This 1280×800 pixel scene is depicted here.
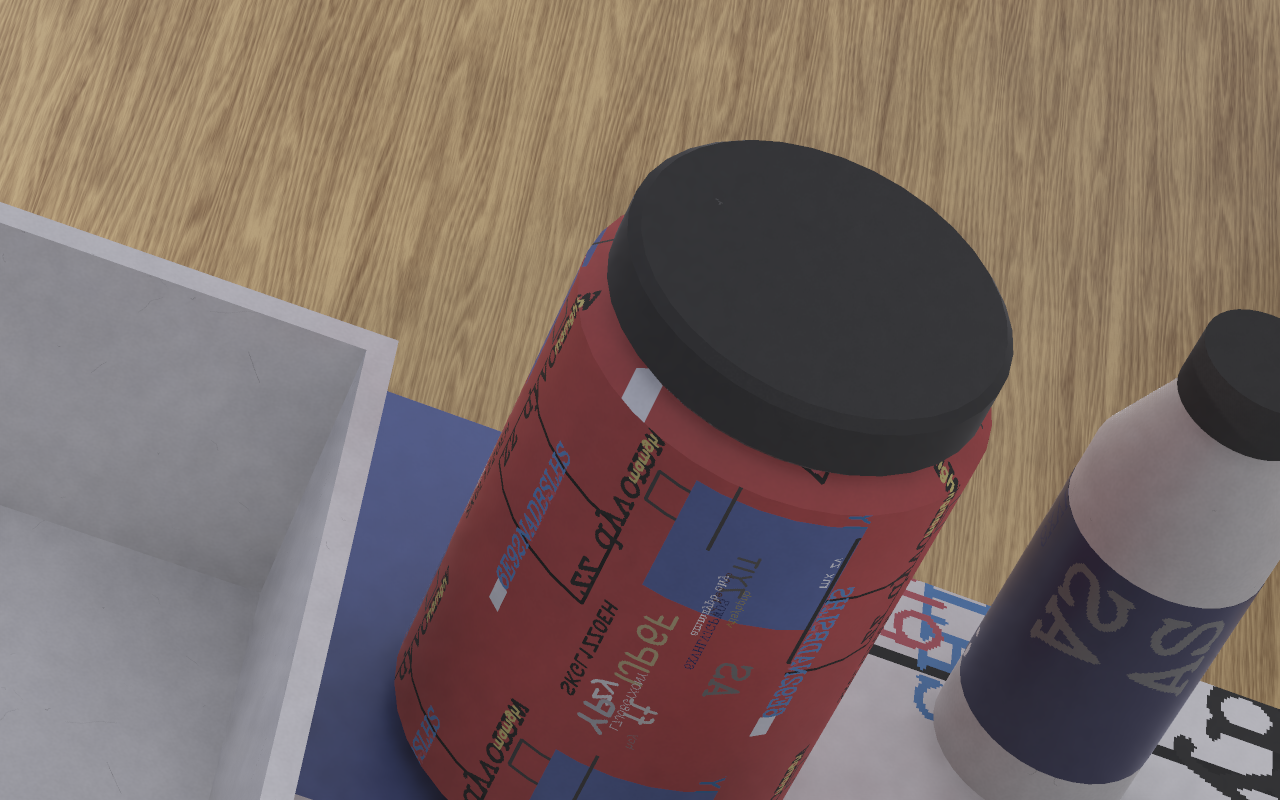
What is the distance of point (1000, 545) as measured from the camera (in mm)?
2022

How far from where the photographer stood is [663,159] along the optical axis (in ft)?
7.022

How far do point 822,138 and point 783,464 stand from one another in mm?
1433

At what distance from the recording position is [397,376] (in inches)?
76.97

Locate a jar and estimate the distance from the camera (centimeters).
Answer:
(707, 487), 77.8 centimeters

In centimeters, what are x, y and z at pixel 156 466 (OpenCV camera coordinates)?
(-9.7, 1.3, 85.6)

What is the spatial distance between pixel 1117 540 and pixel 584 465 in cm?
13.0

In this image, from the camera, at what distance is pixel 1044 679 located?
35.05 inches

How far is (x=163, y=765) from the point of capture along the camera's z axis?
83.4 centimetres

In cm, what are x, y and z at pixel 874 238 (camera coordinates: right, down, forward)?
(4.5, -3.1, 80.8)

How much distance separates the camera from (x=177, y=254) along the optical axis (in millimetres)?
1961

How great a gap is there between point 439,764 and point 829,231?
13.7 centimetres

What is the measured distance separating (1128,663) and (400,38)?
1.295 m

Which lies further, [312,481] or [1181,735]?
[1181,735]

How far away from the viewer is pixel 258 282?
1967 millimetres

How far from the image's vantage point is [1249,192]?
7.554 feet

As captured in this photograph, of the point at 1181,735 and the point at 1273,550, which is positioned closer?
the point at 1273,550

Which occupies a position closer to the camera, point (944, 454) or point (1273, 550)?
point (944, 454)
